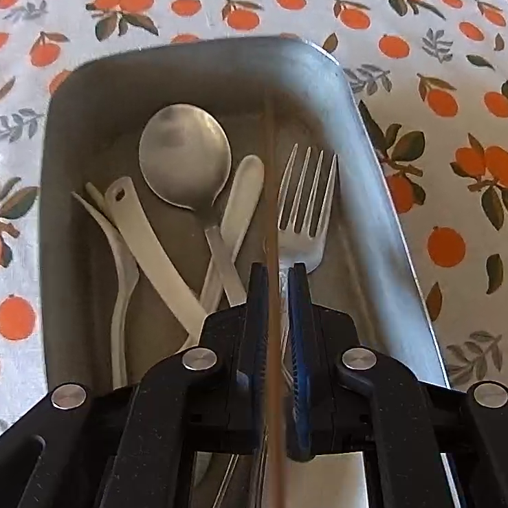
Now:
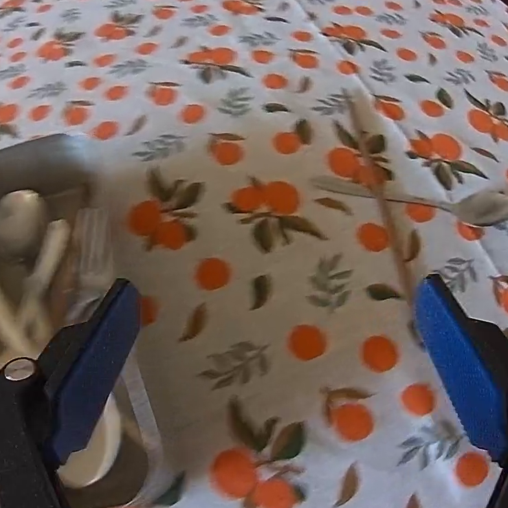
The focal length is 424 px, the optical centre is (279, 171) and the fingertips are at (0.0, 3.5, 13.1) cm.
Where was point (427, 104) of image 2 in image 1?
out of view
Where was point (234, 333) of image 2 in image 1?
[470, 321]
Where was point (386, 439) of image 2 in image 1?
out of view
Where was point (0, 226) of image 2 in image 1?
[155, 153]
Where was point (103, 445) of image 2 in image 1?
[348, 478]
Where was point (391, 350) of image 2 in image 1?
out of view
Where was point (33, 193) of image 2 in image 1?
[202, 112]
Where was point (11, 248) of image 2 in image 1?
[180, 187]
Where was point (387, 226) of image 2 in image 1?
out of view
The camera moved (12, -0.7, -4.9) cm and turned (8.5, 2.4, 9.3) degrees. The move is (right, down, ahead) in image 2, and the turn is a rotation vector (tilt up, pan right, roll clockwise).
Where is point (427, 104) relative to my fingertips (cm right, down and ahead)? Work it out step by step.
Match in image 1: out of view, so can't triangulate
Estimated depth ≈ 34.3 cm
Right of the camera ≈ 12.7 cm
Down from the camera ≈ -5.7 cm
From the fingertips = (right, down, depth) - fingertips = (12.7, -5.7, 34.3) - (0.0, 3.5, 13.1) = (12.7, -9.2, 21.2) cm
Would closing now pinch that exact spot? no
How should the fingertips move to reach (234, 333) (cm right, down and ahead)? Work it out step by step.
Match in image 1: (470, 321)
Lens distortion: too large to triangulate
Estimated depth ≈ 21.7 cm
Right of the camera ≈ -2.5 cm
Down from the camera ≈ 8.8 cm
From the fingertips = (right, down, depth) - fingertips = (-2.5, 8.8, 21.7) - (0.0, 3.5, 13.1) = (-2.5, 5.3, 8.6) cm
Would closing now pinch that exact spot? no
